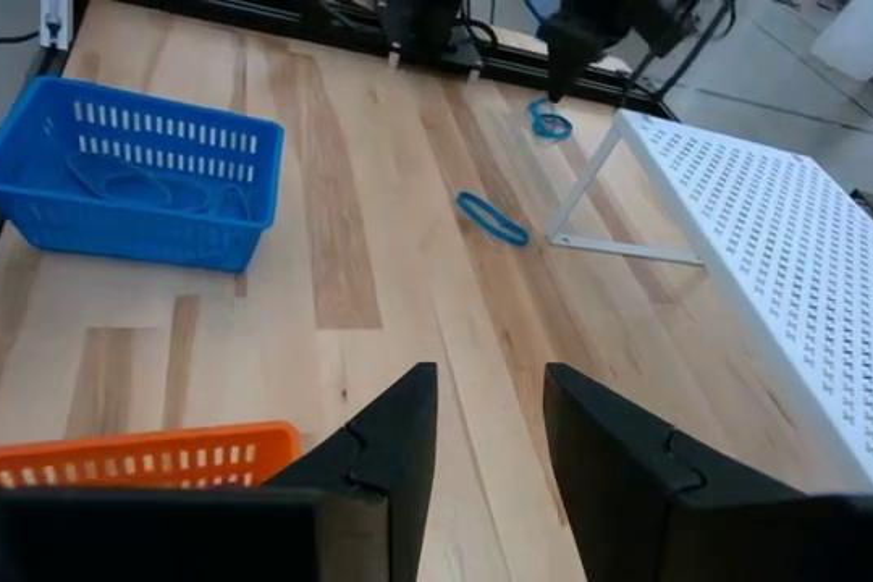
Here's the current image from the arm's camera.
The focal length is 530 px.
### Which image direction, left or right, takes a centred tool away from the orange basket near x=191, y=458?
right

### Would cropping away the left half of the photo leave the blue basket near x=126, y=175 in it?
no

